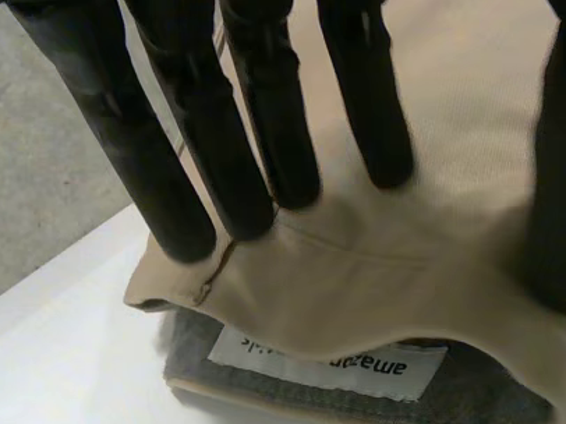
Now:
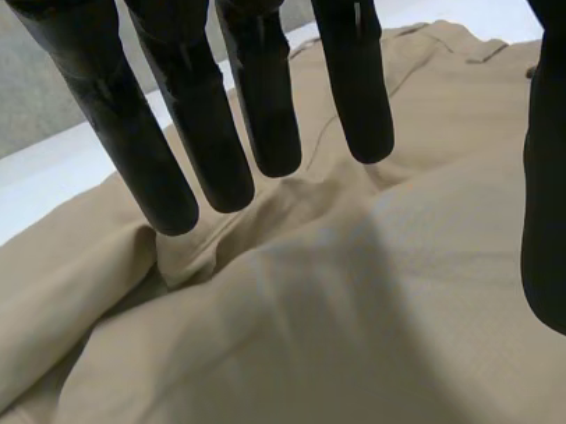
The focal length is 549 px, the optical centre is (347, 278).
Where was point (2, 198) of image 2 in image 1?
out of view
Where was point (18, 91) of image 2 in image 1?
out of view
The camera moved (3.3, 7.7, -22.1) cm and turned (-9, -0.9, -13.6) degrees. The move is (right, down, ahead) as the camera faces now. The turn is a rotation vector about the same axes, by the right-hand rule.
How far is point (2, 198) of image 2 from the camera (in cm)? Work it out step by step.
In image 1: out of view, so can't triangulate
Depth by eye ≈ 60.8 cm
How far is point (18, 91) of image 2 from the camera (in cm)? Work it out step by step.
In image 1: out of view, so can't triangulate
Depth by eye ≈ 68.8 cm
